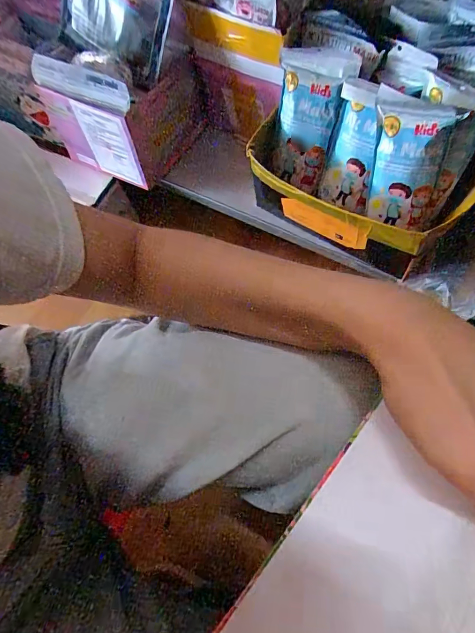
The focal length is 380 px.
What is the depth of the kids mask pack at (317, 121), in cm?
53.5
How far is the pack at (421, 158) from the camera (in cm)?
48.8
